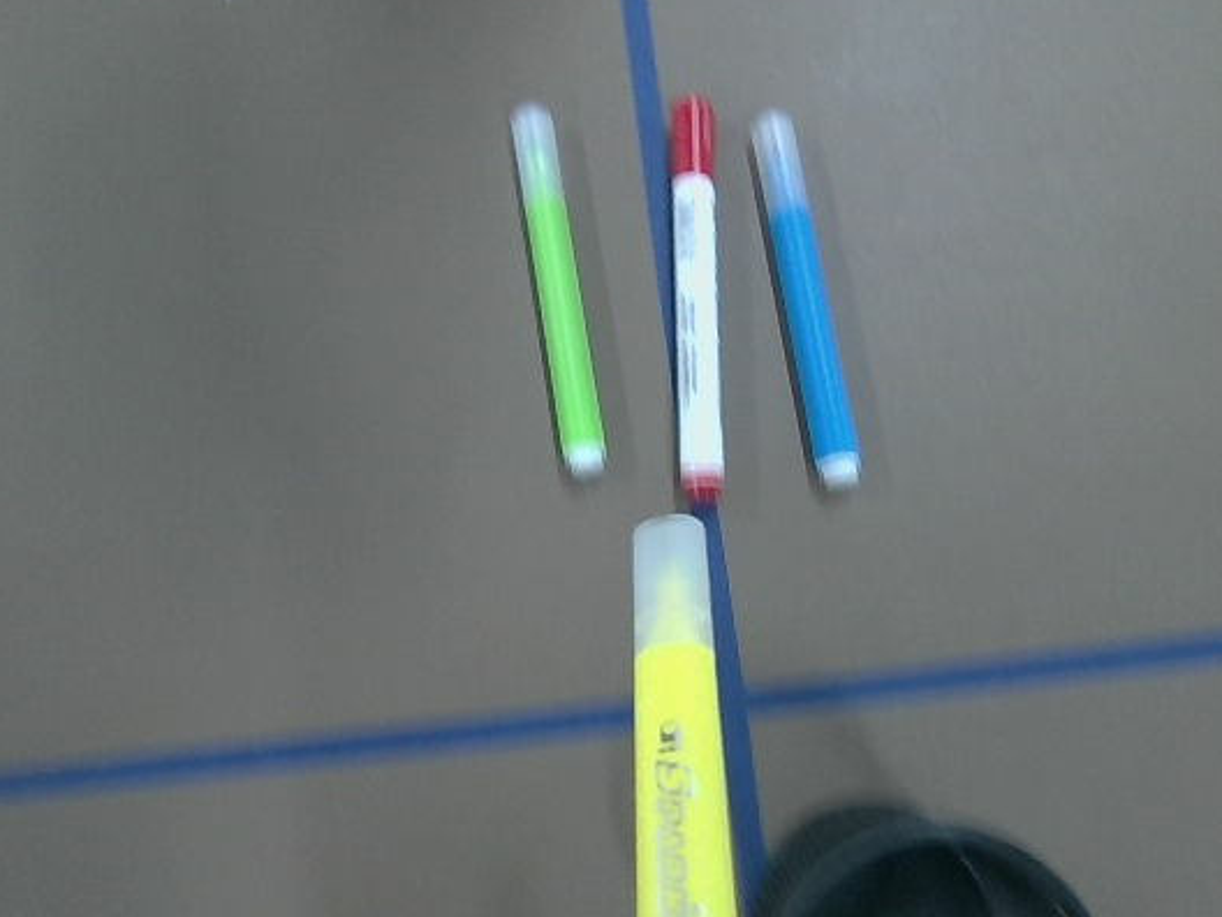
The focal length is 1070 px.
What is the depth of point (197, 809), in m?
0.391
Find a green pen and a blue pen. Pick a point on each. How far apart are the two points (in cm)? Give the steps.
Green pen: at (551, 244), depth ≈ 39.3 cm
Blue pen: at (797, 255), depth ≈ 38.8 cm
Gap across the image ≈ 8.9 cm
Depth gap = 39.3 - 38.8 = 0.5 cm
Straight-line distance = √(gap across the image² + depth gap²) = √(8.9² + 0.5²) = 8.9 cm
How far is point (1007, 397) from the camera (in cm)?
38.8
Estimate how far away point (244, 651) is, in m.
0.396
